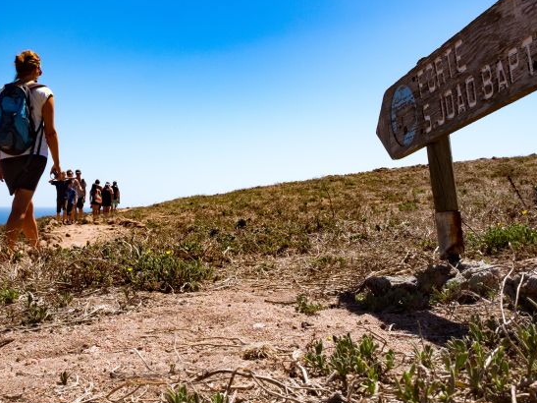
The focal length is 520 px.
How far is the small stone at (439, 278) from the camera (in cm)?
420.7
